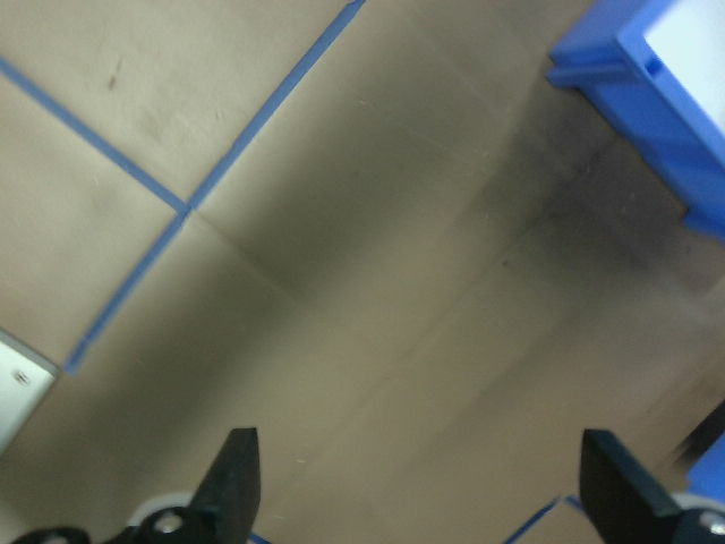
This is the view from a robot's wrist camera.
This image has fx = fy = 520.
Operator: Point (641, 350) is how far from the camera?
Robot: 0.507 meters.
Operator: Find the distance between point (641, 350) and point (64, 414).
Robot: Roughly 0.553 meters.
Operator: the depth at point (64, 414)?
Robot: Its depth is about 0.490 meters.
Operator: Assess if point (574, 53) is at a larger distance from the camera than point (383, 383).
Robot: no
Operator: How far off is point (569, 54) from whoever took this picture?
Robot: 0.370 meters or so.
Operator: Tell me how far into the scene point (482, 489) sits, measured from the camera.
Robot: 0.553 meters from the camera.
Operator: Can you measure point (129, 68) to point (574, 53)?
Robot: The distance is about 0.320 meters.
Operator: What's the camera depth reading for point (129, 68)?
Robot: Roughly 0.388 meters from the viewpoint.
